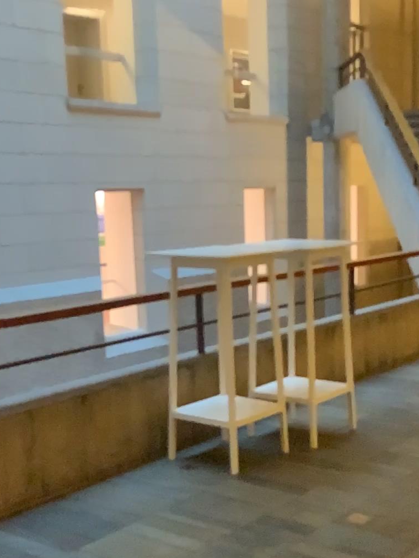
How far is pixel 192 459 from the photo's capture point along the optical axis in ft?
15.6

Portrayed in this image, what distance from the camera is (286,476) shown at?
4438mm

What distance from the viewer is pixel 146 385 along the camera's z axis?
4.82 meters

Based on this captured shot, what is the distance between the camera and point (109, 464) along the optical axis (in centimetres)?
465

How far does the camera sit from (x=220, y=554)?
3.54m

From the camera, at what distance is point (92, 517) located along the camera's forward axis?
4032 mm

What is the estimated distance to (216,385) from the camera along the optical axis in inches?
187
